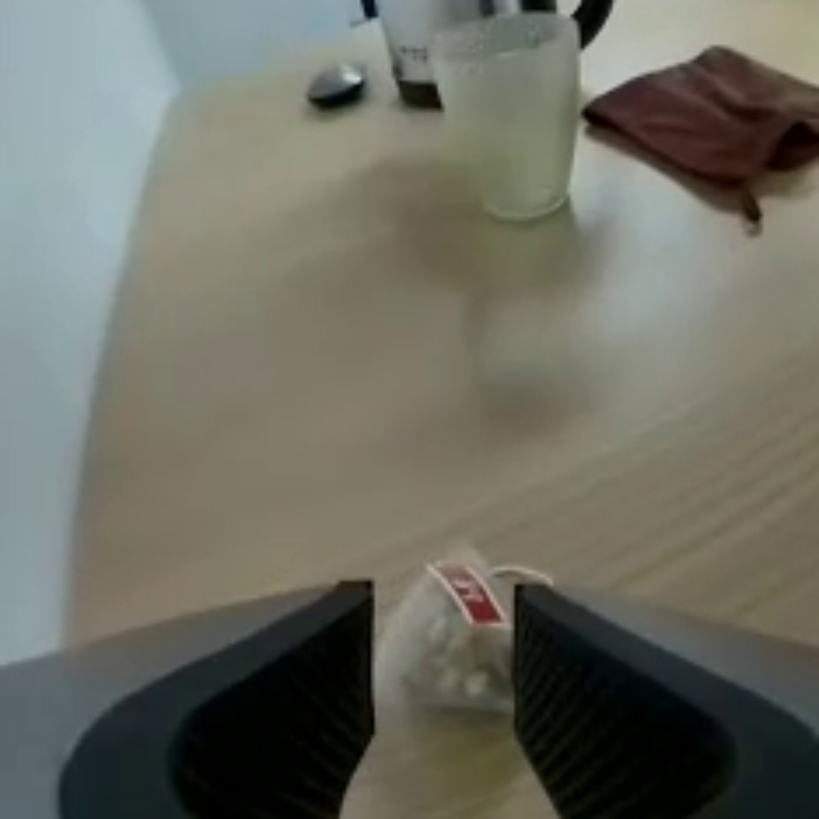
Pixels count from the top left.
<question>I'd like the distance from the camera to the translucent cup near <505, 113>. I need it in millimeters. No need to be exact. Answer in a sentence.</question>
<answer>Seen from the camera, the translucent cup near <505, 113> lies at a depth of 254 mm.</answer>
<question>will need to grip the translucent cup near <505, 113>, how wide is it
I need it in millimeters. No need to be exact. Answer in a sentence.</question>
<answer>Side to side, the width of the translucent cup near <505, 113> is about 68 mm.</answer>
